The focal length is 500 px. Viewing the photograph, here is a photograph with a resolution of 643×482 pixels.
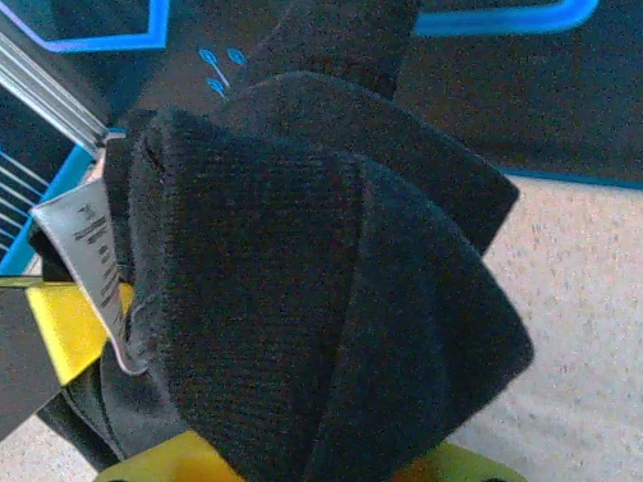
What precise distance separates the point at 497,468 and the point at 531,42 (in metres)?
0.330

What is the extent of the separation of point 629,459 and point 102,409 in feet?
1.029

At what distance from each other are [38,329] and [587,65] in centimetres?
34.9

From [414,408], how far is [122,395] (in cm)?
14.1

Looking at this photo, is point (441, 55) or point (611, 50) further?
point (441, 55)

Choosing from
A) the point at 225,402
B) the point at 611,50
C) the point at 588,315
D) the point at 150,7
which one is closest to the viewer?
the point at 225,402

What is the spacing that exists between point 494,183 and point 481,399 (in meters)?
0.040

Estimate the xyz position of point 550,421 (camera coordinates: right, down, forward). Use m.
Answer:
(0.154, 0.121, 0.342)

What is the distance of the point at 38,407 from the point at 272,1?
1.099 feet

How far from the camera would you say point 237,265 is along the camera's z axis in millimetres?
61

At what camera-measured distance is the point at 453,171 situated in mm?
93

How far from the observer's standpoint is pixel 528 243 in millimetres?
406

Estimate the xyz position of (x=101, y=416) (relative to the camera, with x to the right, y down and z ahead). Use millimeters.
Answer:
(-81, 65, 180)

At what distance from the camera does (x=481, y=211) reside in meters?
0.094

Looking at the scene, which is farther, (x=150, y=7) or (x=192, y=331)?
(x=150, y=7)

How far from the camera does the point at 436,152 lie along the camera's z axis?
9.4cm

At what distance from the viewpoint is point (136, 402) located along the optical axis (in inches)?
6.73

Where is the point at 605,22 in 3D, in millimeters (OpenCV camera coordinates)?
(167, -129, 300)

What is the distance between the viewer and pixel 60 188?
724mm

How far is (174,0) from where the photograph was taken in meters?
0.429

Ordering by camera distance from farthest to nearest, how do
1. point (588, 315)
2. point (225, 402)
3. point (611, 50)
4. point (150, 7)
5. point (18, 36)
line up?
point (18, 36) → point (150, 7) → point (588, 315) → point (611, 50) → point (225, 402)

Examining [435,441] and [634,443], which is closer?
[435,441]

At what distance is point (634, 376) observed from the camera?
337 millimetres
